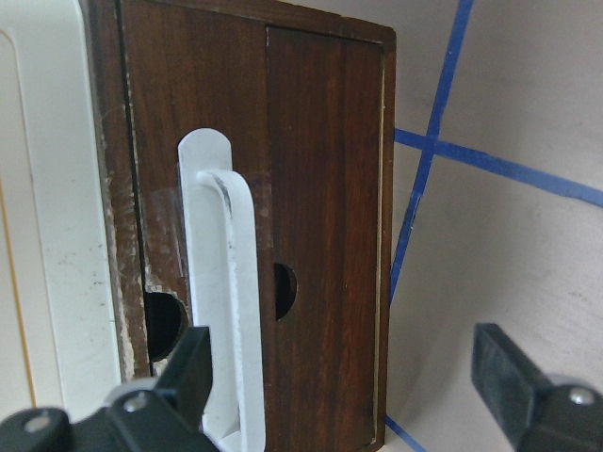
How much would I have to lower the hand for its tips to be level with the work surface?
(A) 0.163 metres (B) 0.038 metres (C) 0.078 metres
A
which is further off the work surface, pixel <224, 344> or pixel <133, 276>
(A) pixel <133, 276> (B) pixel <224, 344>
A
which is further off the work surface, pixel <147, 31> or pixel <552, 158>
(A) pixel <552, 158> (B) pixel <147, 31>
B
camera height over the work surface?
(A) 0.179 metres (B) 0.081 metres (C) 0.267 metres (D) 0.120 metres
C
